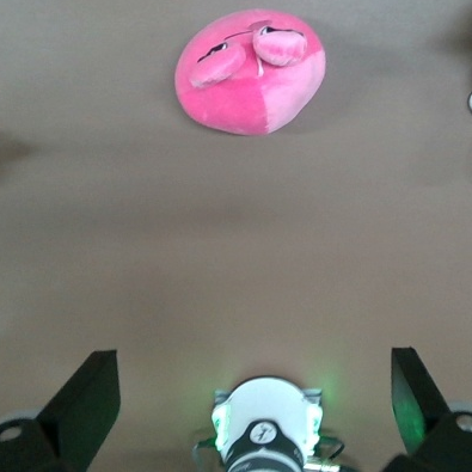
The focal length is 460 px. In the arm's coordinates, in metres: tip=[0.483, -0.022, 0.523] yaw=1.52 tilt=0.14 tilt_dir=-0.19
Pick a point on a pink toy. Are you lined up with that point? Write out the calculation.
Pink toy: pixel (252, 68)
Where the gripper would land: (282, 134)
Error right in the image ~ -0.028 m
Error up in the image ~ 0.096 m
Image right, in the arm's axes = (cos(yaw), sin(yaw)) = (cos(1.52), sin(1.52)) = (0.051, 0.999)
Image up, in the arm's axes = (-sin(yaw), cos(yaw)) = (-0.999, 0.051)
Move = error right * image right + error up * image up = -0.028 * (0.051, 0.999) + 0.096 * (-0.999, 0.051) = (-0.097, -0.023) m
Goal = tip + move = (0.483, -0.022) + (-0.097, -0.023) = (0.386, -0.045) m
Length of the move = sqrt((-0.097)**2 + (-0.023)**2) = 0.100 m
Lined up (within 0.02 m)? 0.100 >= 0.02, so no
